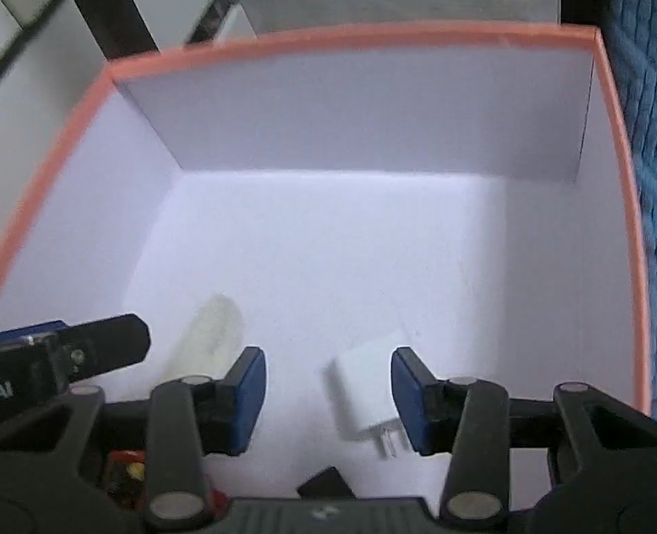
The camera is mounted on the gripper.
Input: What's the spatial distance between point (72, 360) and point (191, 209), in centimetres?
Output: 22 cm.
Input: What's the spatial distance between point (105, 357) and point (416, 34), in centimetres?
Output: 21 cm.
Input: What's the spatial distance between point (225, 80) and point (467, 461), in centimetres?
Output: 28 cm.
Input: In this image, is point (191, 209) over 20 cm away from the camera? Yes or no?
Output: Yes.
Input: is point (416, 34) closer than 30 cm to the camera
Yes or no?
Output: Yes.
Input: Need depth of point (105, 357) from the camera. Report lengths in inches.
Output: 8 in.
